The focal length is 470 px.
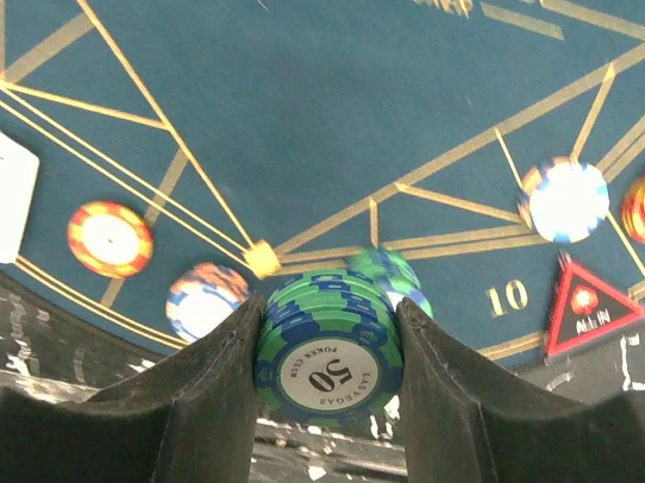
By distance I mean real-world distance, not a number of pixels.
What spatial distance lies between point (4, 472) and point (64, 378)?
1.018 ft

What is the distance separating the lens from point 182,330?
255mm

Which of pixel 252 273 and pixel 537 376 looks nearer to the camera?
pixel 252 273

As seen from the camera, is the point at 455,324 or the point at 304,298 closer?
the point at 304,298

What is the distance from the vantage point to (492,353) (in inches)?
11.26

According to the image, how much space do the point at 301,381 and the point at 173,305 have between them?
145 millimetres

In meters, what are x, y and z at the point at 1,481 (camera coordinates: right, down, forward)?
(-0.025, 0.019, 0.037)

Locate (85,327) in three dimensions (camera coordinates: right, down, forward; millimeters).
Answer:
(-143, 52, 283)

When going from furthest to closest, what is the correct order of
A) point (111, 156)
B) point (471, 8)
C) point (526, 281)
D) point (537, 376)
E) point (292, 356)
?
point (537, 376) → point (526, 281) → point (111, 156) → point (471, 8) → point (292, 356)

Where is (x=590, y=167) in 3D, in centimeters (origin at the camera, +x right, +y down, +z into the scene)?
(14.1, -3.9, 24.0)

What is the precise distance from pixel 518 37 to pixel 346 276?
163 mm

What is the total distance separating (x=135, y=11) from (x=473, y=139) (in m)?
0.174

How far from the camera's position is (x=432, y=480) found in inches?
3.62

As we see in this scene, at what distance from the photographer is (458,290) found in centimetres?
27.0

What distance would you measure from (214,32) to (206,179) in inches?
2.81

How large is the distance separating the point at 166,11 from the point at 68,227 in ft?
0.414

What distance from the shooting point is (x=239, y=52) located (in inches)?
8.83

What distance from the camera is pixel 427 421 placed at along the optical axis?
97 millimetres

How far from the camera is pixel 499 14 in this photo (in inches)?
8.47

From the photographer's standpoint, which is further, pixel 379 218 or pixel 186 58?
pixel 379 218

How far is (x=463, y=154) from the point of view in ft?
0.788

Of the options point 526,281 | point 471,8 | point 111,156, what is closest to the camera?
point 471,8

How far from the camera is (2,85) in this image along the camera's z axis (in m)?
0.231
